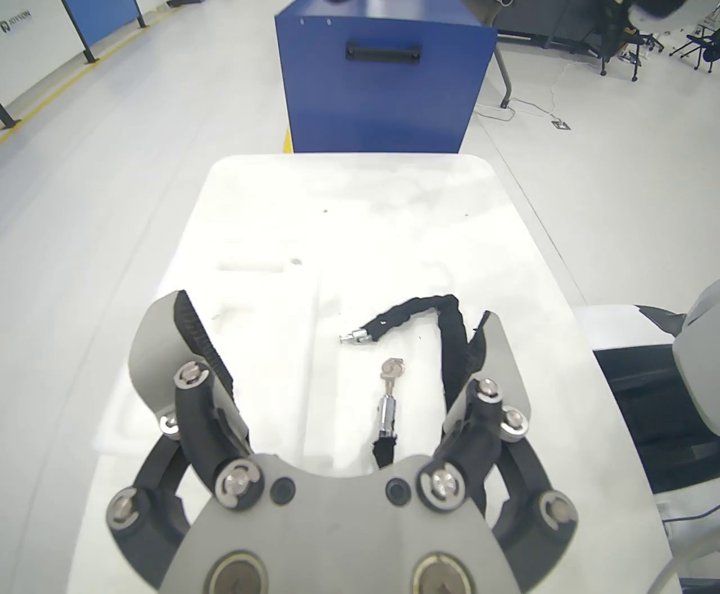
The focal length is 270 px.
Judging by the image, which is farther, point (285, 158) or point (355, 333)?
point (285, 158)

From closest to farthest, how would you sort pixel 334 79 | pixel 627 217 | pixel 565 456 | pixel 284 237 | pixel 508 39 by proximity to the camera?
1. pixel 565 456
2. pixel 284 237
3. pixel 334 79
4. pixel 627 217
5. pixel 508 39

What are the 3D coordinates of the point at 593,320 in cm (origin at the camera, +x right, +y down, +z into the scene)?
(64.4, 4.9, 66.3)

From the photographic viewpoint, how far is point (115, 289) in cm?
110.9

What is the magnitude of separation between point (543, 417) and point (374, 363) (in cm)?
20.4

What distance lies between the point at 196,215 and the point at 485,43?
2.000 feet

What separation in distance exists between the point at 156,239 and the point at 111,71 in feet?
9.099

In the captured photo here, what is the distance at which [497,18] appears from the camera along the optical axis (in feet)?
9.193

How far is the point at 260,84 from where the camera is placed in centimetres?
217.0

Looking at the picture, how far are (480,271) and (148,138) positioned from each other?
2.277 meters

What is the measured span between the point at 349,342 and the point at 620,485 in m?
0.339

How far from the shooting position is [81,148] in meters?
1.685

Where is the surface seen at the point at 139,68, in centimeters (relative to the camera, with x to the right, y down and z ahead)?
(-204.5, -233.3, 245.7)

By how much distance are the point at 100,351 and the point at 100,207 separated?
89.2cm

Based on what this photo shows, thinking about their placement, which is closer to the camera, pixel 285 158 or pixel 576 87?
pixel 285 158

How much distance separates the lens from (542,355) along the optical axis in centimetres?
34.1

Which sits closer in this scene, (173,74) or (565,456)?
(565,456)

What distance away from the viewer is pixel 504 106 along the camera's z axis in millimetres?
2003

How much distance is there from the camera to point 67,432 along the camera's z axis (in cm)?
81.9

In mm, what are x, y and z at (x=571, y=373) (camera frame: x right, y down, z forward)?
(287, 91, 327)

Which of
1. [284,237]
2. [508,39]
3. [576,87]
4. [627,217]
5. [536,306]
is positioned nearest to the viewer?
[536,306]

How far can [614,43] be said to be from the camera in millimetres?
2635

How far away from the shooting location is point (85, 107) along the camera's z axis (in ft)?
6.667
